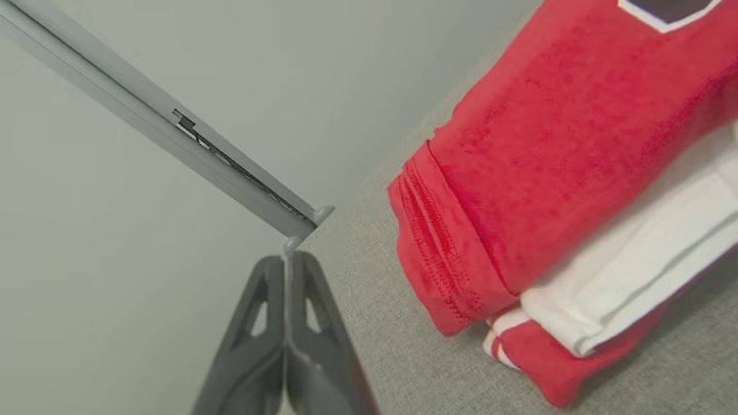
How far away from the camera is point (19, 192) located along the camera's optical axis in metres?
0.663

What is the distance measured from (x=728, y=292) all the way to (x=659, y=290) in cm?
2.5

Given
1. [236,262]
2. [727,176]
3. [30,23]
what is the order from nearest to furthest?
[727,176] → [30,23] → [236,262]

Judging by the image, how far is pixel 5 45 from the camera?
586 mm

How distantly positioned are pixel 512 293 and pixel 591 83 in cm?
8.5

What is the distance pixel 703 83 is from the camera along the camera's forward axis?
175 millimetres

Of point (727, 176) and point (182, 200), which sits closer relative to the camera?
point (727, 176)

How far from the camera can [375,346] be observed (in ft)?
0.912

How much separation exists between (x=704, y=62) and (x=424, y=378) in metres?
0.162

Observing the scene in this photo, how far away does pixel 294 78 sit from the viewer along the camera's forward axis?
2.261 feet

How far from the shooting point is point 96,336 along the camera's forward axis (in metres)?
0.788

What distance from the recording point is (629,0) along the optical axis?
205mm

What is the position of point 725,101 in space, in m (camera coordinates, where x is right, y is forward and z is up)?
(0.109, 0.175, 0.033)

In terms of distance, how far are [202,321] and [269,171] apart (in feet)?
0.966

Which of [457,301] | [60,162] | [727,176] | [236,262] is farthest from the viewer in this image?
[236,262]

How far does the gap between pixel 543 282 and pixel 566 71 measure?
3.31 inches

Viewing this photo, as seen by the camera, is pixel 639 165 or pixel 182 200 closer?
pixel 639 165

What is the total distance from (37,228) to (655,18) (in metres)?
0.783

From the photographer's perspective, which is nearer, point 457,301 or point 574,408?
point 574,408

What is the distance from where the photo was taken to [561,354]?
194 millimetres

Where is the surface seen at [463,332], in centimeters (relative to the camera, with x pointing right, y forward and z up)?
(4.3, 24.7, -5.9)

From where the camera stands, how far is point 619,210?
0.194 metres

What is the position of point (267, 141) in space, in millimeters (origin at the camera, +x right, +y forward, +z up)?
(-146, 718, 96)
